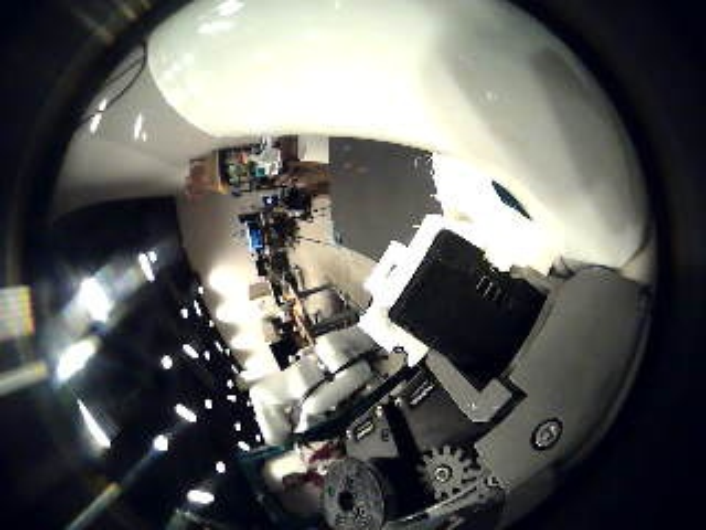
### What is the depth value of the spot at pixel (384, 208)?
Close to 0.454 meters.

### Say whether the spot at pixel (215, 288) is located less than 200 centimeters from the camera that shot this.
No

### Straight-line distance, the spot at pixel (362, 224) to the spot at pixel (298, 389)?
About 0.519 meters apart.

